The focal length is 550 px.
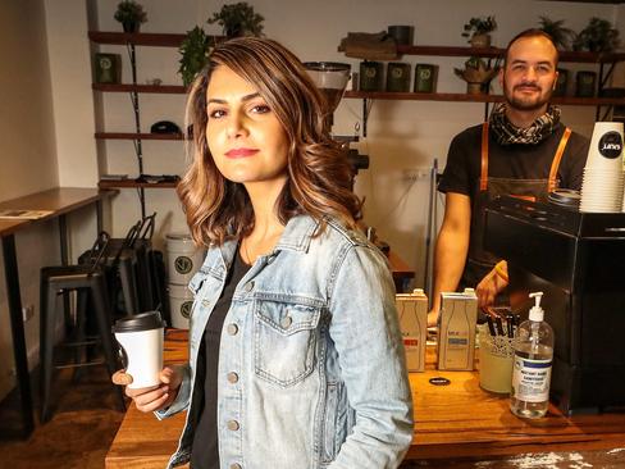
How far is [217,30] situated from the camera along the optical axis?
14.3ft

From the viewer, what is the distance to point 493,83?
4.42 meters

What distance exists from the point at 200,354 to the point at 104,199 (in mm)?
3808

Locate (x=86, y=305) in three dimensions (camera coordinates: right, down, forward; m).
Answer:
(-1.43, 0.45, 3.61)

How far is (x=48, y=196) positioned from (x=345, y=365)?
3.59m

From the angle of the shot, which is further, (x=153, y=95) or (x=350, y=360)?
(x=153, y=95)

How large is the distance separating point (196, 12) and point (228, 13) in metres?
0.40

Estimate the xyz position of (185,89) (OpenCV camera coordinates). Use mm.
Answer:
(-938, -1077, 4164)

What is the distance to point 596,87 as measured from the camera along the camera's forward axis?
4354mm

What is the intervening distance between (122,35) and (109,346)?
7.67 feet

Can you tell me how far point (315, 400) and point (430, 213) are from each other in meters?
3.95

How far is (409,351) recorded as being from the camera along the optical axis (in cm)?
131

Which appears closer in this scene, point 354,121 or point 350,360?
point 350,360

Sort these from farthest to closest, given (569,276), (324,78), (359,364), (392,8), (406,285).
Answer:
(392,8) → (406,285) → (324,78) → (569,276) → (359,364)

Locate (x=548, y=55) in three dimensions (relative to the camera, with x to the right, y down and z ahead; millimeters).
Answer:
(854, -647, 1936)

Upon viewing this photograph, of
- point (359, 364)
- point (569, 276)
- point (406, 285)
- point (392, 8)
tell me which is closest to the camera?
point (359, 364)

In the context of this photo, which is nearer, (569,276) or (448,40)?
(569,276)

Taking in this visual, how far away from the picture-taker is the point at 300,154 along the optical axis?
35.0 inches

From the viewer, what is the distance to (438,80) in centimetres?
447

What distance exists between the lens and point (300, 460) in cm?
85

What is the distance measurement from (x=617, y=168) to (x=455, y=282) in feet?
3.91

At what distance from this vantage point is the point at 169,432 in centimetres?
112

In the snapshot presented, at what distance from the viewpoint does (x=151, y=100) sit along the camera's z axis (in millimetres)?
4479
